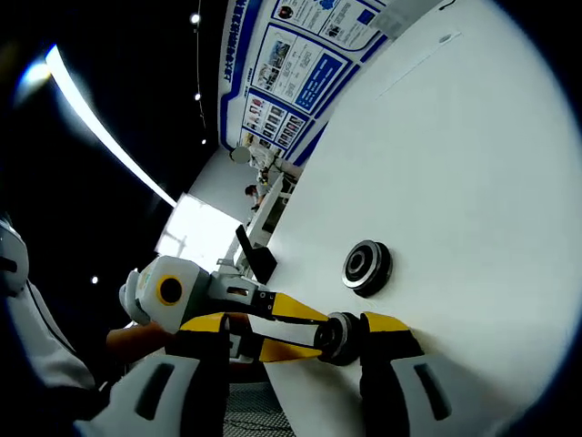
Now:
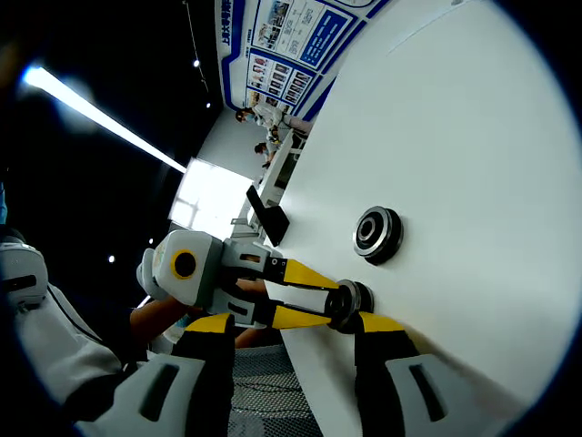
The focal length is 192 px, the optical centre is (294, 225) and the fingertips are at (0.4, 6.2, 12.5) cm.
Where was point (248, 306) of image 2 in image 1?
[234, 339]
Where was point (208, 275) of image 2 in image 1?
[193, 305]
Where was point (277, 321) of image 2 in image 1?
[264, 355]
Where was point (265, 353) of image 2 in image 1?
[248, 389]
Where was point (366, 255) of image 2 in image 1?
[356, 287]
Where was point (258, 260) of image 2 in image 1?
[246, 294]
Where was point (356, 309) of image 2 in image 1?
[347, 340]
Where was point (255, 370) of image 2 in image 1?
[236, 407]
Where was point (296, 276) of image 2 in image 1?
[285, 309]
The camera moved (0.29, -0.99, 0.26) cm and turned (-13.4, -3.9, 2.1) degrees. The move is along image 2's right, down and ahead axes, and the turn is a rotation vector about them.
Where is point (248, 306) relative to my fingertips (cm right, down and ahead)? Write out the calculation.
Same point in image 1: (234, 339)
Lens distortion: too large to triangulate
Estimated depth ≈ 15.4 cm
Right of the camera ≈ -4.0 cm
Down from the camera ≈ 7.0 cm
From the fingertips = (right, down, depth) - fingertips = (-4.0, 7.0, 15.4) - (0.4, 6.2, 12.5) = (-4.4, 0.8, 2.9) cm
Between the fingers? no
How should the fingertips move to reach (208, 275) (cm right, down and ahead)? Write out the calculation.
Same point in image 1: (193, 305)
Lens distortion: too large to triangulate
Estimated depth ≈ 15.9 cm
Right of the camera ≈ -7.9 cm
Down from the camera ≈ 4.5 cm
From the fingertips = (right, down, depth) - fingertips = (-7.9, 4.5, 15.9) - (0.4, 6.2, 12.5) = (-8.3, -1.7, 3.4) cm
Between the fingers? no
